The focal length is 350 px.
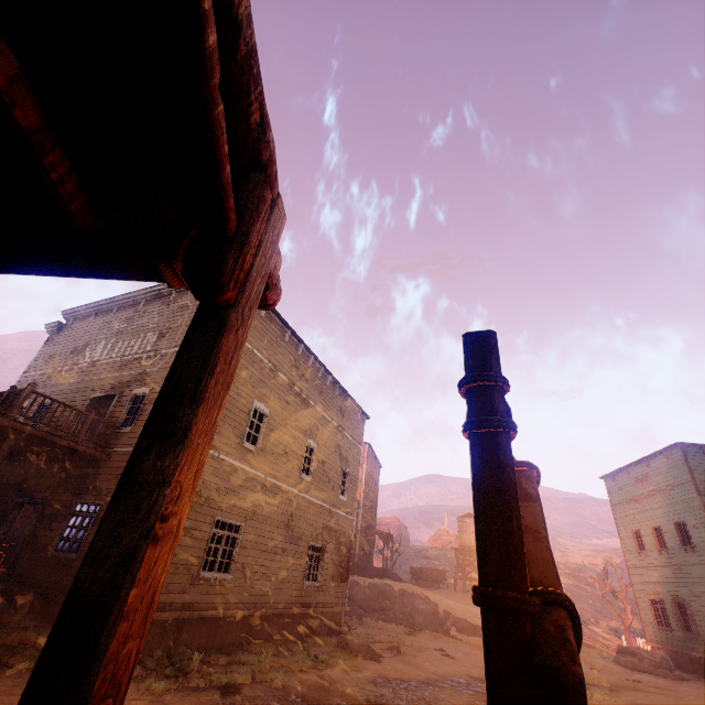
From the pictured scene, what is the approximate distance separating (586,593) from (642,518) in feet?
85.6

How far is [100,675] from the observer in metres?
0.73

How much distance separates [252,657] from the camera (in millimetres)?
9625

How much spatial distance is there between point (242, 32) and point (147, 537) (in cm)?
152

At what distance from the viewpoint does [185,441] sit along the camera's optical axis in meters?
0.98

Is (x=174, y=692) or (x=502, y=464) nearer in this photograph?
(x=502, y=464)

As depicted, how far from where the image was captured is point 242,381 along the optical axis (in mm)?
12508

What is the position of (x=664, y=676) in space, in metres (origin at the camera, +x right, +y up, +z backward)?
(15.07, -15.66, -17.02)

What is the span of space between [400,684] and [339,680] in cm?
174

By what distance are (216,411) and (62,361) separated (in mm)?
21001

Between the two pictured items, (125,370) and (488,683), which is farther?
(125,370)

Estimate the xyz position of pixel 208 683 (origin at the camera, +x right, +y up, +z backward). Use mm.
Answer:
(-3098, -7135, -7598)

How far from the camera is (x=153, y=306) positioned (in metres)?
16.5

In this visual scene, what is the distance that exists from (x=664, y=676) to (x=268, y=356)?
24270 mm

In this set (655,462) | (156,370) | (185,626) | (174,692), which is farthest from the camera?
(655,462)

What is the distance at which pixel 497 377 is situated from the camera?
162 centimetres

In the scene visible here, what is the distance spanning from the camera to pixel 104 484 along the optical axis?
1134 centimetres

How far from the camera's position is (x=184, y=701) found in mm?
6531

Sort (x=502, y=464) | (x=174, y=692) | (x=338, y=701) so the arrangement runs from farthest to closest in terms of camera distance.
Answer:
(x=338, y=701)
(x=174, y=692)
(x=502, y=464)

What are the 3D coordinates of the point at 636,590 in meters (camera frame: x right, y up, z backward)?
(18.83, -15.84, -23.41)

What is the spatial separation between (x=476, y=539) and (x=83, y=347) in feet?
68.1

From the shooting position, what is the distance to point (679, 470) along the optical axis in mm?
20703
